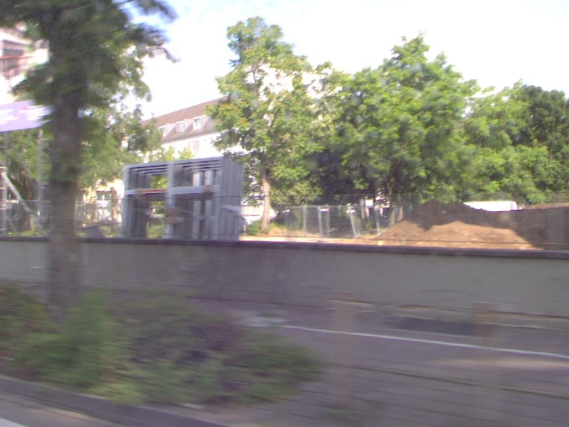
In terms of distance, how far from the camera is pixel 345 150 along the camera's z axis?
45.0 metres

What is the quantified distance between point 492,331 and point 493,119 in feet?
206

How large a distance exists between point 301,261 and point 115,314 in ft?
12.6

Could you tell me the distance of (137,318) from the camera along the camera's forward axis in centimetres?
627

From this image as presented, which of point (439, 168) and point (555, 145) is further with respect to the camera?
point (555, 145)

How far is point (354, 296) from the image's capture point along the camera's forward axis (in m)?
9.24

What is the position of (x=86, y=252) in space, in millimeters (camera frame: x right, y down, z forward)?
(-4006, 747, 12169)

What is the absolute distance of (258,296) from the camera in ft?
33.2

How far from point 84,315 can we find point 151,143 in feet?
92.6

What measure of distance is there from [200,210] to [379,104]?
29.8 meters

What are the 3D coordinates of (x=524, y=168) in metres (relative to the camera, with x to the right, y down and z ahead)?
(25.32, -4.59, 65.68)

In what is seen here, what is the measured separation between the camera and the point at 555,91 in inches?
2606

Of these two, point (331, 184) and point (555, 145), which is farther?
point (555, 145)

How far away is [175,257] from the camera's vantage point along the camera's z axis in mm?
10999

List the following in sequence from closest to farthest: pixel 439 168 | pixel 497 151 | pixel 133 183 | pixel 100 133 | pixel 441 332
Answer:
pixel 441 332 → pixel 133 183 → pixel 100 133 → pixel 439 168 → pixel 497 151

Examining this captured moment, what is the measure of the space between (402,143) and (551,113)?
36.0 m

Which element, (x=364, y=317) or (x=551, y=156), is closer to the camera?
(x=364, y=317)

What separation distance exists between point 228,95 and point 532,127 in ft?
128

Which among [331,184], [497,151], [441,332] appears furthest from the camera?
[497,151]

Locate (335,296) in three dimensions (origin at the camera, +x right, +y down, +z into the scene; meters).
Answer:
(0.77, 1.22, 9.40)

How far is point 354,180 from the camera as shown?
49063 mm

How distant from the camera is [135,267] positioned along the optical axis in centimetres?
1150

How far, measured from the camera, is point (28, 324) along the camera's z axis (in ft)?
21.9
